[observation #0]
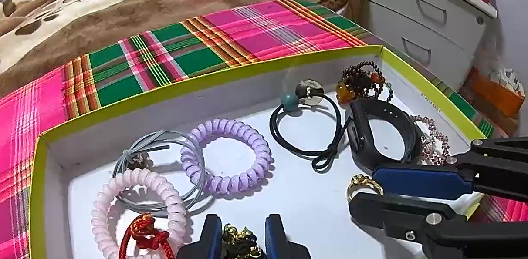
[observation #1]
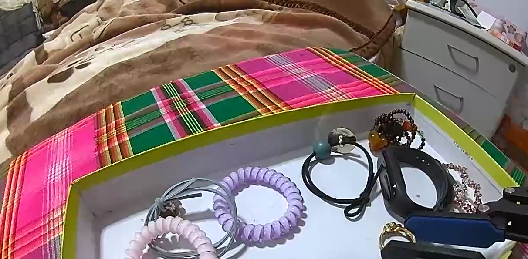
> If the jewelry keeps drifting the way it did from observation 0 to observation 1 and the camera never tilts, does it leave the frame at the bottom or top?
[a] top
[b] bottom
b
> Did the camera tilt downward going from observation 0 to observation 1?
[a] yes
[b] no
b
